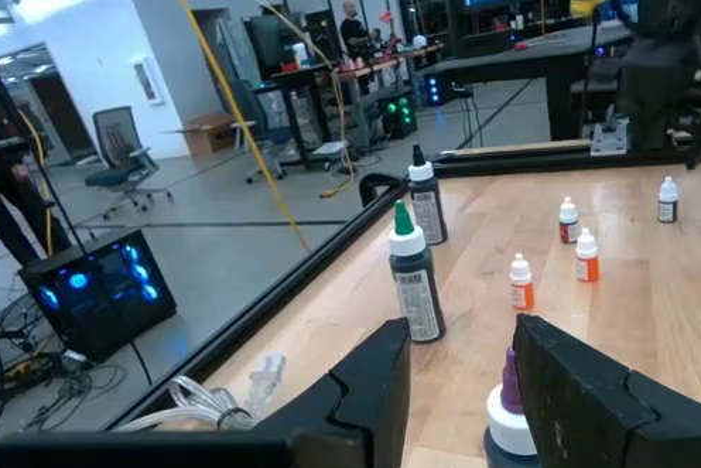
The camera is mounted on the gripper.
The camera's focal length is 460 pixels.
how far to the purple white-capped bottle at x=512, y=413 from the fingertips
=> 12.5 centimeters
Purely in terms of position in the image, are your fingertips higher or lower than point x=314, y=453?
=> higher
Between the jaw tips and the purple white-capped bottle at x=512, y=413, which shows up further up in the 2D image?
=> the jaw tips
